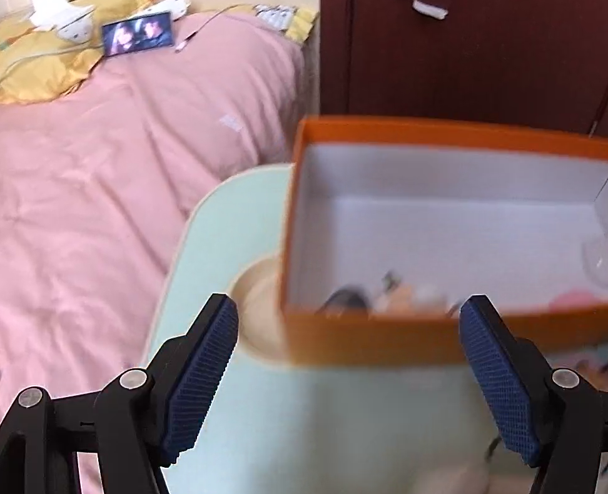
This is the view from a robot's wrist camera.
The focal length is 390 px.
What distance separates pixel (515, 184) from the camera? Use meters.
About 0.247 m from the camera.

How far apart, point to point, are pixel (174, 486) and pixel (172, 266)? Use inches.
Roughly 5.6 in.

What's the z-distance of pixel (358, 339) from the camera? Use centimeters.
I'd say 16.2 cm.

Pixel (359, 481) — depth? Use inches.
Close to 6.4 in.

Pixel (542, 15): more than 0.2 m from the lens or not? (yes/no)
yes

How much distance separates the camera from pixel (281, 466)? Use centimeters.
17.1 cm.

